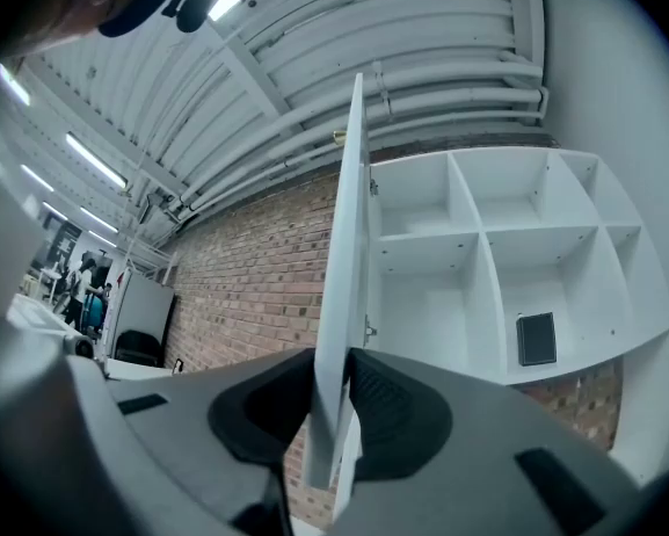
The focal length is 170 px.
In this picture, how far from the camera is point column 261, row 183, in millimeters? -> Maybe 1532 millimeters.
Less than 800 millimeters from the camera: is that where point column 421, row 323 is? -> Yes
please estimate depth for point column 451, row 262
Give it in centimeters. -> About 46.1 centimeters.
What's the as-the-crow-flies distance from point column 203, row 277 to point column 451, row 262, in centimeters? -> About 178.2 centimeters, straight-line.
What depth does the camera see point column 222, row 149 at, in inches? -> The camera is 57.1 inches from point column 222, row 149.
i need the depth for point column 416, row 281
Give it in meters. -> Looks like 0.559 meters.
